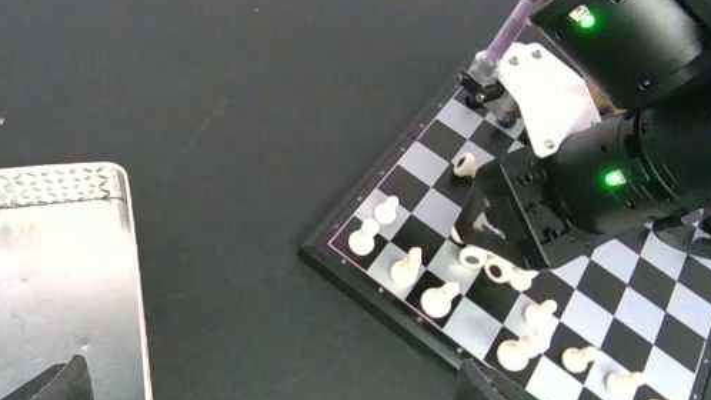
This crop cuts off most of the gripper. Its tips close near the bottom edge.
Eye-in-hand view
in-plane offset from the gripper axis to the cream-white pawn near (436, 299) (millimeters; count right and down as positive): [105, 150]
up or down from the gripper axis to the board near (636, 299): down
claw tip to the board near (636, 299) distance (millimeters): 412
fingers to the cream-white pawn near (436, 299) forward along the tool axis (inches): 9
